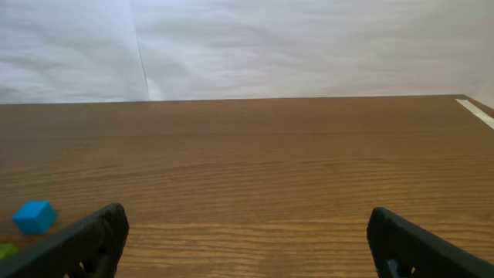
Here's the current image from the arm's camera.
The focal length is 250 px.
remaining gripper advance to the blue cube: 0.137m
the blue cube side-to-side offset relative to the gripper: Left by 0.247m
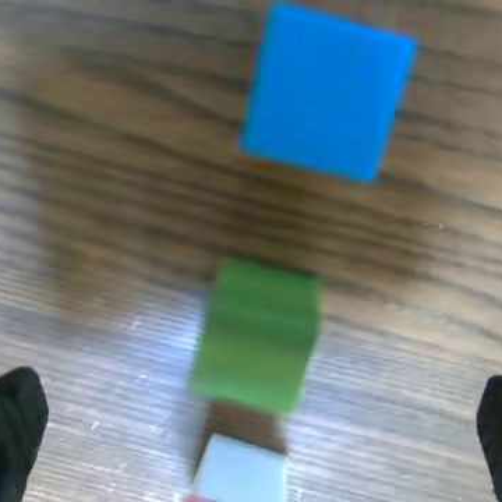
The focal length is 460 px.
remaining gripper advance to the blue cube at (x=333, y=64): 0.015m
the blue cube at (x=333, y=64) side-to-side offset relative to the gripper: Right by 0.013m
